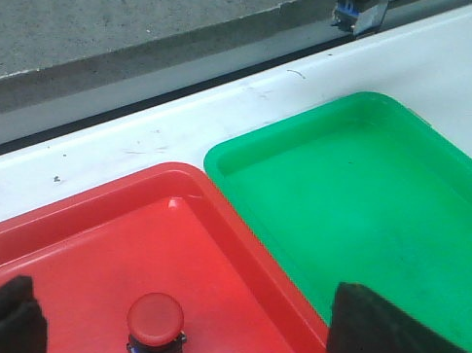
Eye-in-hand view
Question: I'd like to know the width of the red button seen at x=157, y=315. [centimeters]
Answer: 3.7 centimetres.

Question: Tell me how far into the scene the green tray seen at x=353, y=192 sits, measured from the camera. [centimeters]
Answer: 50.1 centimetres.

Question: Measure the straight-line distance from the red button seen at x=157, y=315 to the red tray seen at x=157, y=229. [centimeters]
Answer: 14.8 centimetres.

